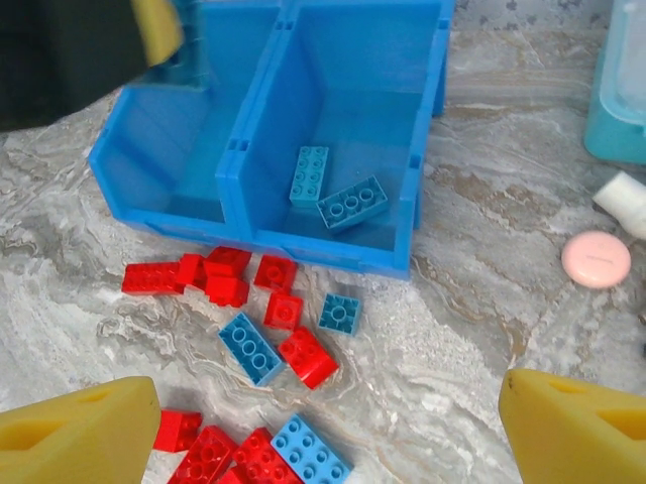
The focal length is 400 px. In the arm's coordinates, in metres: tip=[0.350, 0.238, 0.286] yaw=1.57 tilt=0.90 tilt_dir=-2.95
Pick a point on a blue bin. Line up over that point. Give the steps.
Blue bin: pixel (333, 253)
Spot straight below the gripper: (405, 413)
Offset right in the image ≈ -0.043 m
Offset up in the image ≈ 0.125 m
Image right, in the arm's axes = (cos(yaw), sin(yaw)) = (cos(1.57), sin(1.57)) = (0.001, 1.000)
Image up, in the arm's axes = (-sin(yaw), cos(yaw)) = (-1.000, 0.001)
Move = offset right × image right + offset up × image up = -0.043 × (0.001, 1.000) + 0.125 × (-1.000, 0.001) = (-0.125, -0.043) m
New position = tip + move = (0.350, 0.238) + (-0.125, -0.043) = (0.225, 0.195) m
Distance to move = √((-0.125)² + (-0.043)²) = 0.132 m
Lined up already (within 0.02 m)? 0.132 ≥ 0.02, so no
